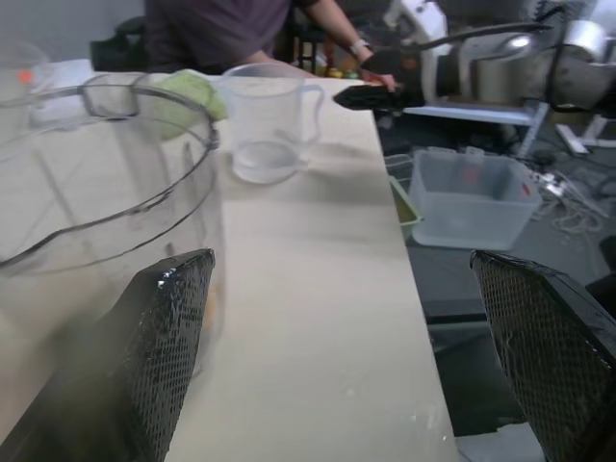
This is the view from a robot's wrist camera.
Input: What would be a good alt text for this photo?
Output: A gripper's dark textured fingers frame a white table with clear plastic containers, with a person and a robot arm in the background.
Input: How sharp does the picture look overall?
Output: Rather soft and blurry
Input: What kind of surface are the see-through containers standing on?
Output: A pale, smooth tabletop
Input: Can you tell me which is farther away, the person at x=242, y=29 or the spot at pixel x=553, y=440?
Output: person at x=242, y=29
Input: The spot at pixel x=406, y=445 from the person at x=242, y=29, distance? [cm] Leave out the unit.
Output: 92.4
